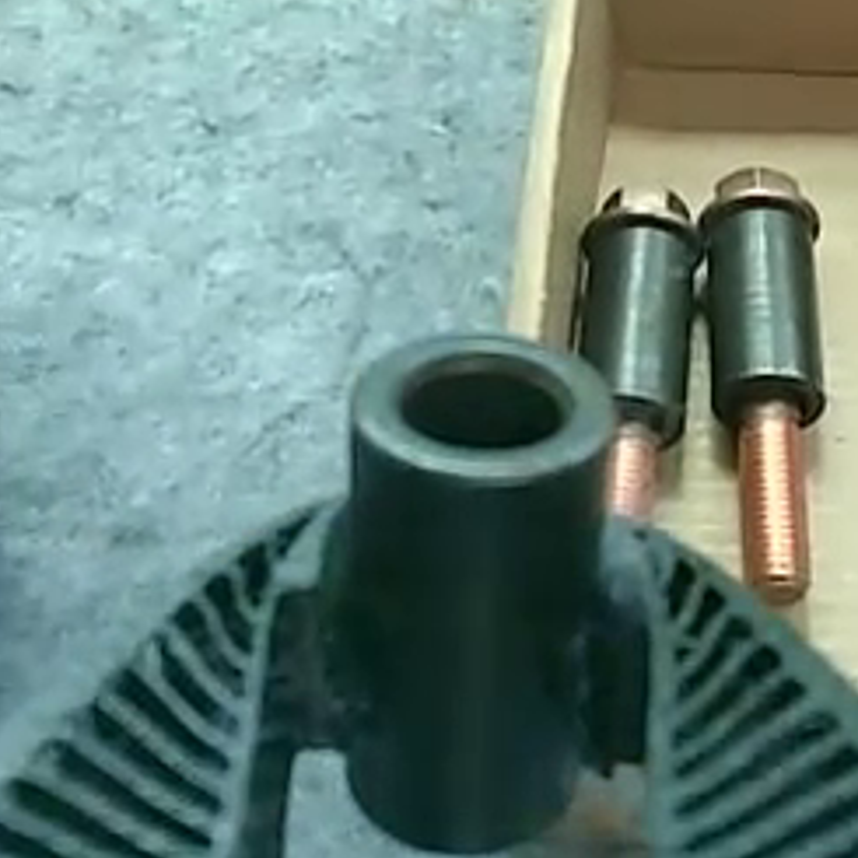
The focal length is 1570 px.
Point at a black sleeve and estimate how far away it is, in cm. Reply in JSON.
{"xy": [464, 562], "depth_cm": 10.1}
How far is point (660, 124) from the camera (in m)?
0.30
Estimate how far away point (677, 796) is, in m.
0.09
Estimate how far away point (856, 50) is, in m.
0.30
